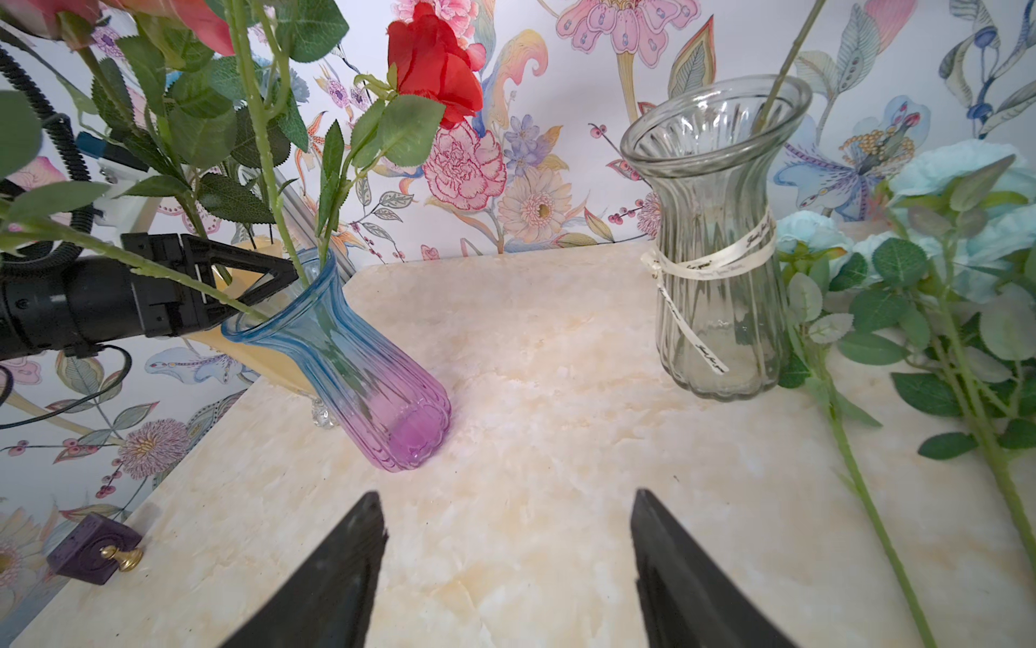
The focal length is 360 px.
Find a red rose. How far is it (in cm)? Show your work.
Pixel: (433, 61)
Endpoints: (412, 94), (458, 39)
Size in the image = √((458 − 412)² + (94 − 39)²) = 72 px
Actual size ≈ 4.5 cm
Depth = focal length × actual size ÷ size in the image = 360 × 4.5 ÷ 72 = 22.5 cm
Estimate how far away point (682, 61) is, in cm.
36.6
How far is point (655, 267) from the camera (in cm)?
27.3
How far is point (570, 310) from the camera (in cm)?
47.2
